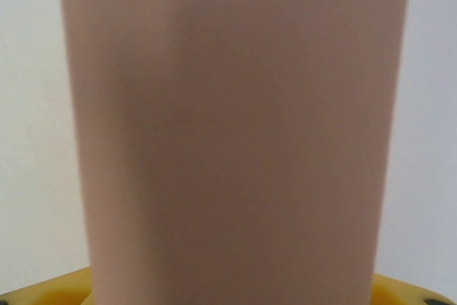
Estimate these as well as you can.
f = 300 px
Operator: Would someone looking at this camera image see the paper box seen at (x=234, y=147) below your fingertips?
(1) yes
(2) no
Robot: 2
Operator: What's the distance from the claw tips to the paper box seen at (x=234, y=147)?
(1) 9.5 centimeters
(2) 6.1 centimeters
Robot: 2
